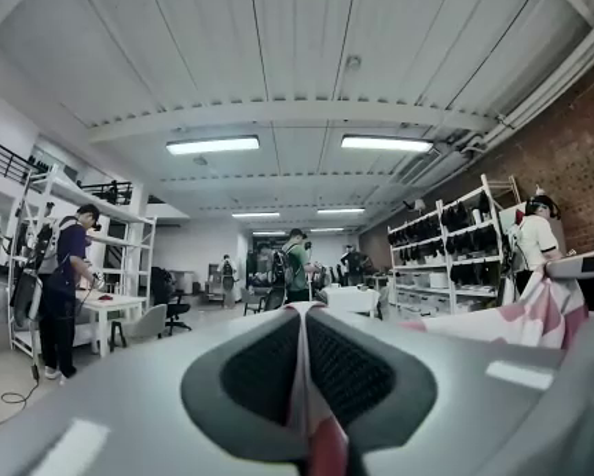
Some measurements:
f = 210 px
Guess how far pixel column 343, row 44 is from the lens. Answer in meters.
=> Depth: 1.302 meters.
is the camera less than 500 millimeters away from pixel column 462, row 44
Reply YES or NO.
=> NO
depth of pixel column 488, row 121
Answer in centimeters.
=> Approximately 201.5 centimeters.
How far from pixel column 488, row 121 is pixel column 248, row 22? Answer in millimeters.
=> About 3341 millimeters apart.
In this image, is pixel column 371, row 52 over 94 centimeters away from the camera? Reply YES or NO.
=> YES
